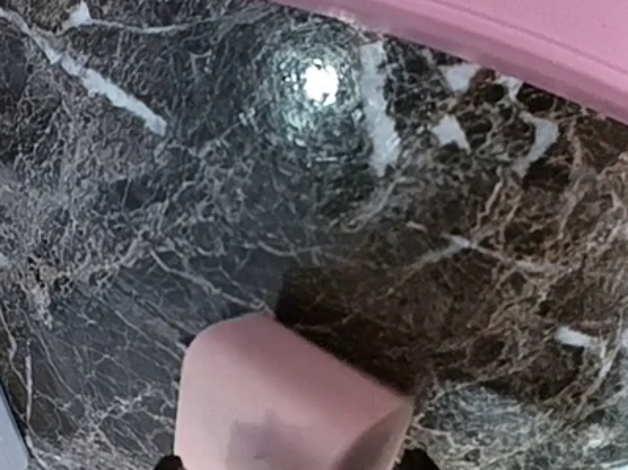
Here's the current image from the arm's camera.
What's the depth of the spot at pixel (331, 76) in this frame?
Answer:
Roughly 4.1 inches from the viewpoint.
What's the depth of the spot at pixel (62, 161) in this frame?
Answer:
Roughly 5.7 inches from the viewpoint.
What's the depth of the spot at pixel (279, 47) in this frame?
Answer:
Roughly 4.2 inches from the viewpoint.
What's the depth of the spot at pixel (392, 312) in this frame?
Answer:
Roughly 4.5 inches from the viewpoint.
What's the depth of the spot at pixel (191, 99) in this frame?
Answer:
Roughly 4.7 inches from the viewpoint.
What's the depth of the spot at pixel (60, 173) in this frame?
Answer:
Roughly 5.7 inches from the viewpoint.
